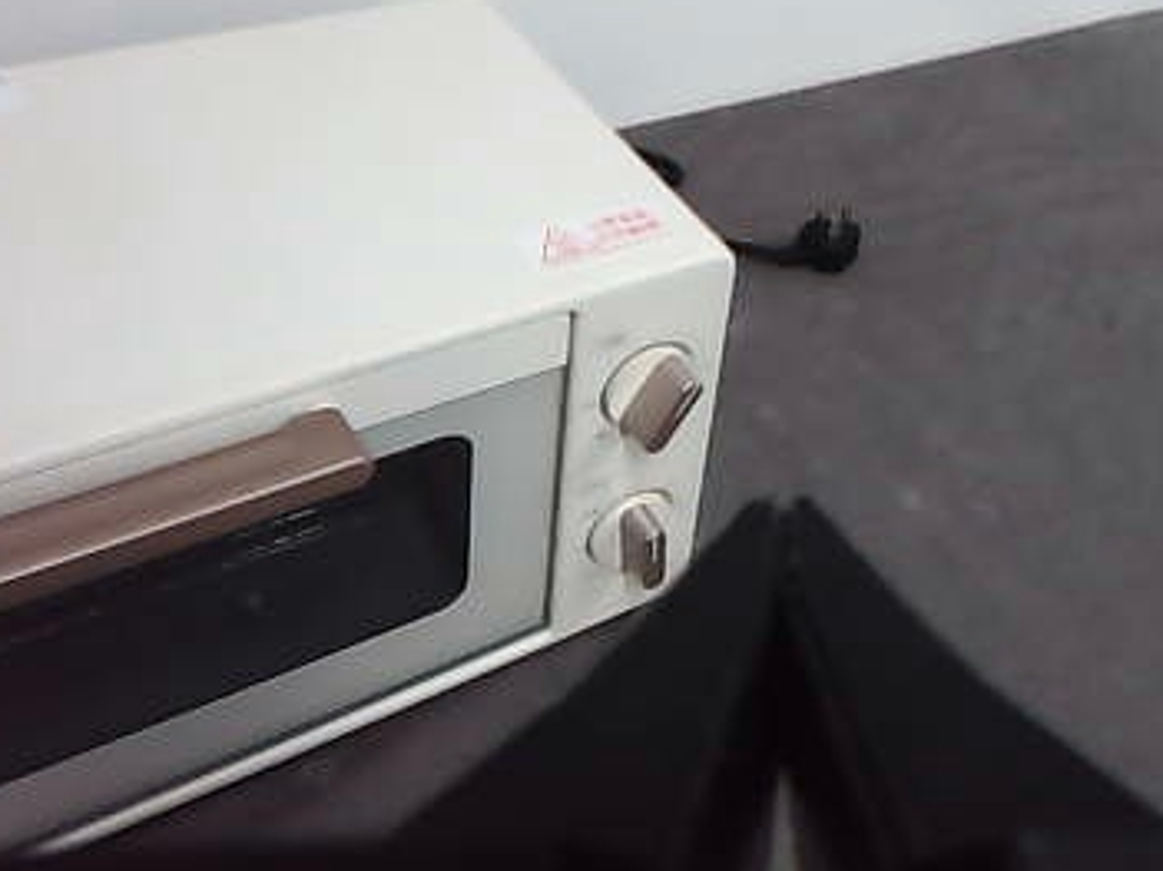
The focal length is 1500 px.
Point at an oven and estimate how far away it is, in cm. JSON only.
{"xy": [187, 346], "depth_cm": 44.5}
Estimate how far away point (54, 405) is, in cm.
42.0
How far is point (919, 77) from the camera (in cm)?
106.8
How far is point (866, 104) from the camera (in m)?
1.03
